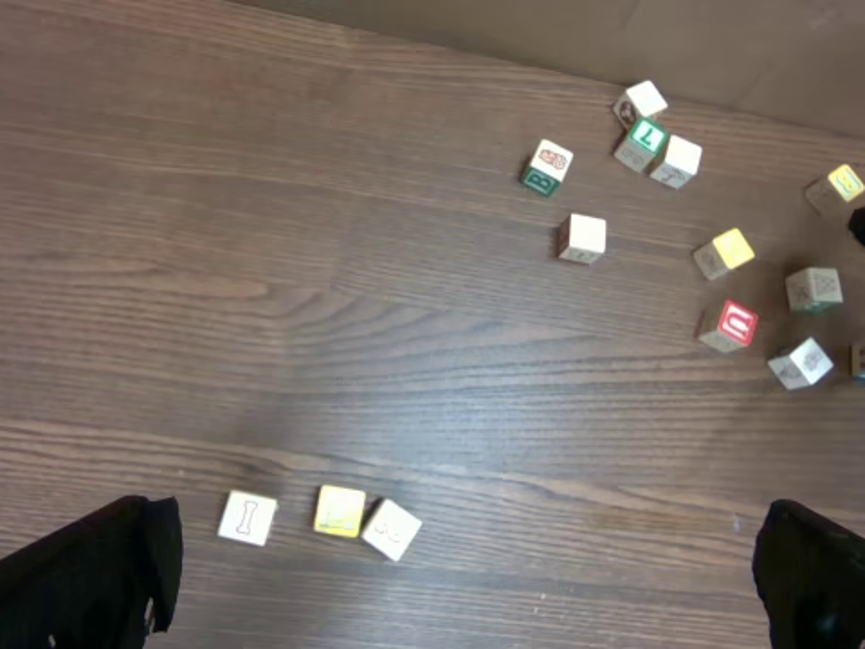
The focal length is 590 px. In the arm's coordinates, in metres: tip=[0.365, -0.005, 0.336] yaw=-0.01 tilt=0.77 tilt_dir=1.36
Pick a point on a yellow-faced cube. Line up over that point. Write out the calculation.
Yellow-faced cube: pixel (339, 502)
Spot straight below the gripper: (351, 507)
Gap right in the picture ≈ -0.008 m
Gap up in the picture ≈ 0.004 m
Picture right, in the arm's axes = (cos(yaw), sin(yaw)) = (cos(-0.01), sin(-0.01)) = (1.000, -0.010)
Picture up, in the arm's axes = (-sin(yaw), cos(yaw)) = (0.010, 1.000)
Move = gap right × picture right + gap up × picture up = -0.008 × (1.000, -0.010) + 0.004 × (0.010, 1.000) = (-0.008, 0.004) m
New position = tip + move = (0.365, -0.005) + (-0.008, 0.004) = (0.357, -0.001) m
Length of the move = √((-0.008)² + 0.004²) = 0.009 m
Lined up before the move (within 0.02 m)? 0.009 < 0.02, so yes
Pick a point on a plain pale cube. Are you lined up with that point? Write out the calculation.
Plain pale cube: pixel (395, 525)
Spot straight below the gripper: (351, 507)
Gap right in the picture ≈ 0.030 m
Gap up in the picture ≈ -0.011 m
Picture right, in the arm's axes = (cos(yaw), sin(yaw)) = (cos(-0.01), sin(-0.01)) = (1.000, -0.010)
Picture up, in the arm's axes = (-sin(yaw), cos(yaw)) = (0.010, 1.000)
Move = gap right × picture right + gap up × picture up = 0.030 × (1.000, -0.010) + (-0.011) × (0.010, 1.000) = (0.030, -0.011) m
New position = tip + move = (0.365, -0.005) + (0.030, -0.011) = (0.395, -0.016) m
Length of the move = √(0.030² + (-0.011)²) = 0.032 m
Lined up (within 0.02 m)? 0.032 ≥ 0.02, so no
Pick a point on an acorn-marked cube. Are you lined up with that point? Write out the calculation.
Acorn-marked cube: pixel (546, 170)
Spot straight below the gripper: (351, 507)
Gap right in the picture ≈ 0.144 m
Gap up in the picture ≈ 0.269 m
Picture right, in the arm's axes = (cos(yaw), sin(yaw)) = (cos(-0.01), sin(-0.01)) = (1.000, -0.010)
Picture up, in the arm's axes = (-sin(yaw), cos(yaw)) = (0.010, 1.000)
Move = gap right × picture right + gap up × picture up = 0.144 × (1.000, -0.010) + 0.269 × (0.010, 1.000) = (0.147, 0.268) m
New position = tip + move = (0.365, -0.005) + (0.147, 0.268) = (0.512, 0.263) m
Length of the move = √(0.147² + 0.268²) = 0.306 m
Lined up (within 0.02 m)? 0.306 ≥ 0.02, so no
